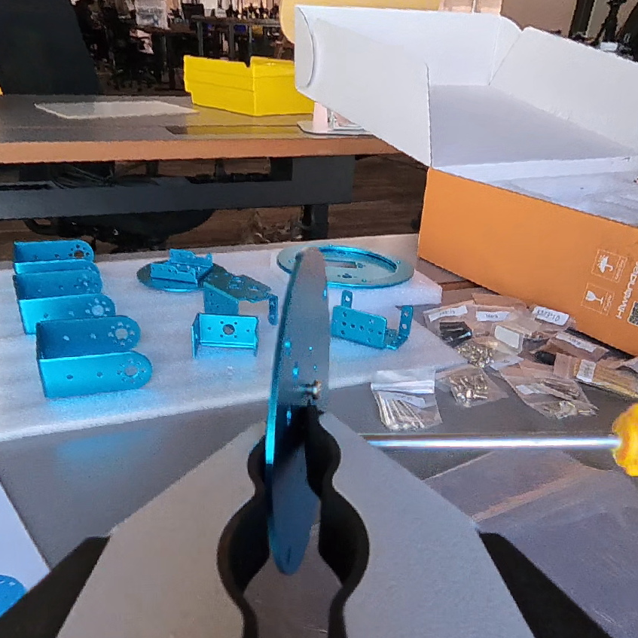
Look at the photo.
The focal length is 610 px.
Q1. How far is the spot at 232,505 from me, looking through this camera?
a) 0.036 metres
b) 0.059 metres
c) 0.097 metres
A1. c

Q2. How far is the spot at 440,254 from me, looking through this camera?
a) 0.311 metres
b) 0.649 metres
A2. b

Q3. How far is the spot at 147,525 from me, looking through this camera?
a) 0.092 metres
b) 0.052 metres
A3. a

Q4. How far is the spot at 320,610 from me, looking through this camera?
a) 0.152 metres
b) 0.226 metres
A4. b

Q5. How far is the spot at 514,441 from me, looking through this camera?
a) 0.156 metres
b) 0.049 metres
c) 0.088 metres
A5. a

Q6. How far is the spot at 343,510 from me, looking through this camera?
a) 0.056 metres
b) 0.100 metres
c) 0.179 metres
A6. b

